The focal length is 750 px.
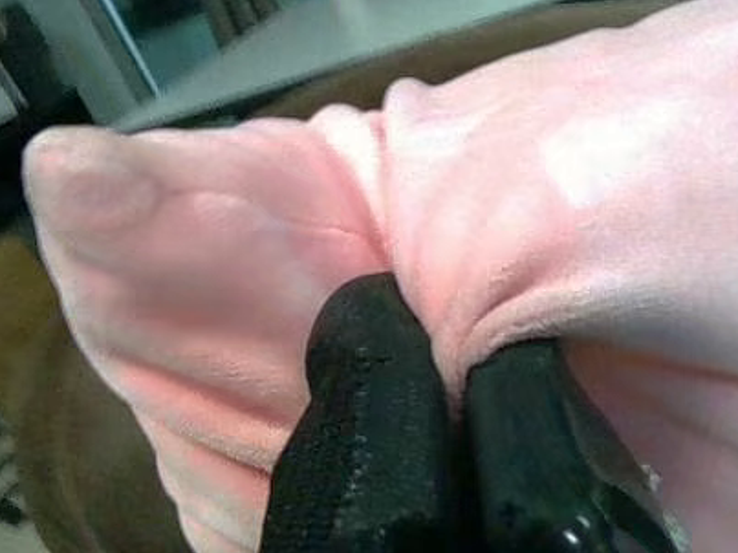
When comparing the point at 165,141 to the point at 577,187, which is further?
the point at 165,141

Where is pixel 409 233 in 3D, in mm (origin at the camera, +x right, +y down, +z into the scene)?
(5, -5, 93)

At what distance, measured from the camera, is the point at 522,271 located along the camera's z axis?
2.92 inches

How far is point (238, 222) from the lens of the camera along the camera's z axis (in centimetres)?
9.9

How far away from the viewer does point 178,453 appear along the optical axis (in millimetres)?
111

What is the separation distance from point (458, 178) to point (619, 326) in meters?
0.031

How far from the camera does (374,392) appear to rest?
0.224ft

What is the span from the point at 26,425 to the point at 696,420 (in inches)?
28.62

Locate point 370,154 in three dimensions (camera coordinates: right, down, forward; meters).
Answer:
(0.000, -0.019, 0.119)

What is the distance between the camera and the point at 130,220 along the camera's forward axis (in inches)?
3.65

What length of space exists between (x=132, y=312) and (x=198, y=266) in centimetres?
1.0

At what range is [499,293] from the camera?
0.074 m

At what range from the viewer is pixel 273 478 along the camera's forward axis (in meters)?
0.066

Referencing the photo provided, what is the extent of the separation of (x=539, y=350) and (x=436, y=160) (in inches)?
1.67

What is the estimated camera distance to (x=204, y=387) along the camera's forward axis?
10.3cm

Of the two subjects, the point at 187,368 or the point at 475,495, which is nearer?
the point at 475,495

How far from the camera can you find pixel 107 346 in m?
0.100

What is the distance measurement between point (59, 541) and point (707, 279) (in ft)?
2.460

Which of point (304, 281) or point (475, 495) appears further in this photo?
point (304, 281)

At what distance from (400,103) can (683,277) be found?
0.075 meters

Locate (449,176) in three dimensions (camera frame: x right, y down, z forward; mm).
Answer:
(11, -13, 98)
